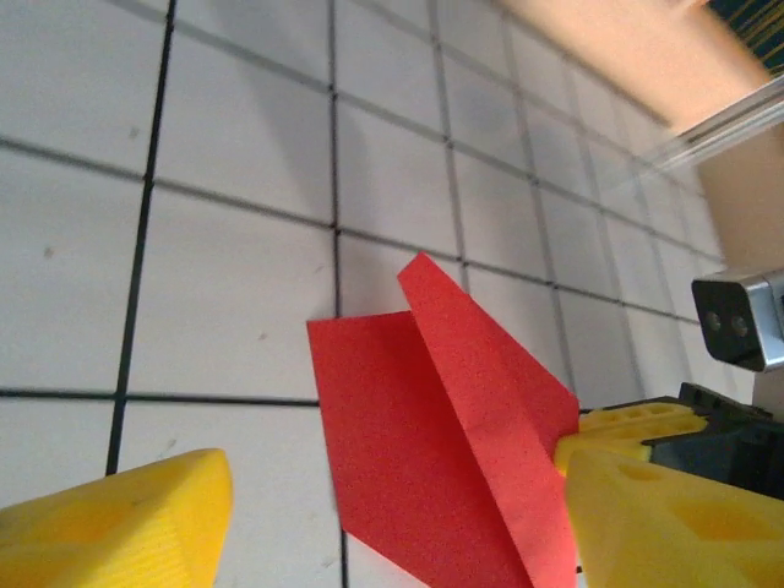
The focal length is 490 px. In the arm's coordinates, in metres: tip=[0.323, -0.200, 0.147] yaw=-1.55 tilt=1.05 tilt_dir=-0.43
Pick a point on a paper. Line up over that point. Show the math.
Paper: pixel (445, 419)
Where the gripper would land: (190, 495)
Offset right in the image ≈ 0.123 m
Offset up in the image ≈ 0.041 m
Image right, in the arm's axes = (cos(yaw), sin(yaw)) = (cos(-1.55), sin(-1.55)) = (0.021, -1.000)
Image up, in the arm's axes = (-sin(yaw), cos(yaw)) = (1.000, 0.021)
Move = offset right × image right + offset up × image up = 0.123 × (0.021, -1.000) + 0.041 × (1.000, 0.021) = (0.044, -0.122) m
Target = tip + move = (0.323, -0.200) + (0.044, -0.122) = (0.367, -0.322) m
Length of the move = √(0.044² + (-0.122)²) = 0.130 m
Lined up before moving (within 0.02 m)? 0.130 ≥ 0.02, so no
